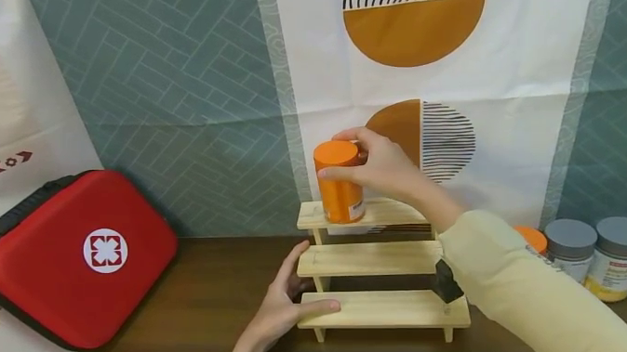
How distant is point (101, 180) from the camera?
2.074ft

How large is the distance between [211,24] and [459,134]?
338 mm

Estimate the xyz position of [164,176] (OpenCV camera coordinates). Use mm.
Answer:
(-224, 2, 661)

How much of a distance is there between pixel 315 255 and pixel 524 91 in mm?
338

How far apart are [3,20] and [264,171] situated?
349mm

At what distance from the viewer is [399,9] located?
0.49 meters

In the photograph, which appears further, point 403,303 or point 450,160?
point 450,160

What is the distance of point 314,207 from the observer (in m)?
0.59

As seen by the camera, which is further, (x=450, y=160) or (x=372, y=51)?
(x=450, y=160)

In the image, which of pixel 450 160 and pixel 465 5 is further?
pixel 450 160

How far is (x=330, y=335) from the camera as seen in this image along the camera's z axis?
0.54m

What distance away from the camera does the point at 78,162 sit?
2.056 ft

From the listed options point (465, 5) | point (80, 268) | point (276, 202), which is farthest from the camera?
point (276, 202)

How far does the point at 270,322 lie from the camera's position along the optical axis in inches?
19.60

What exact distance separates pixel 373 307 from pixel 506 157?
0.928 feet

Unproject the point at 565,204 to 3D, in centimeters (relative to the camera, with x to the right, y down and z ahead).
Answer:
(35.4, 4.6, 61.4)

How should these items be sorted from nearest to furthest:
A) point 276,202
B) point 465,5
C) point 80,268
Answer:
1. point 465,5
2. point 80,268
3. point 276,202

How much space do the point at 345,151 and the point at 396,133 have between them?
0.418 ft

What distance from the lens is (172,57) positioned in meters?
0.52

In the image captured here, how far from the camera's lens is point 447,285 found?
1.295 feet

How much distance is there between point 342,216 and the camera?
532mm

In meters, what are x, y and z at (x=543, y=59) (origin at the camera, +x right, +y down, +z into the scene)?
(0.262, -0.147, 0.511)

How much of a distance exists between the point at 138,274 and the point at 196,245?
14.0 cm
